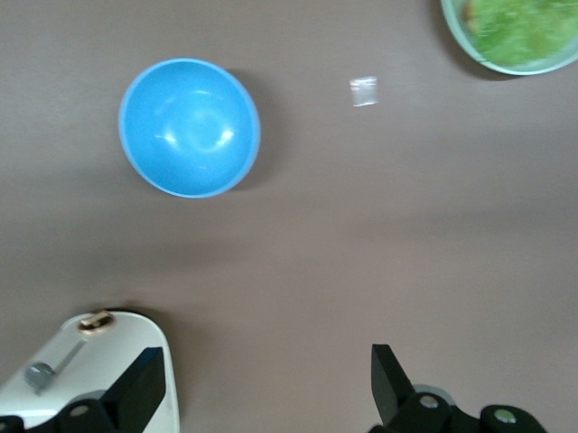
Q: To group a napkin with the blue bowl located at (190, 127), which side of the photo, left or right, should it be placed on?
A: left
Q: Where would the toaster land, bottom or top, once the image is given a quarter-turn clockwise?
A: top
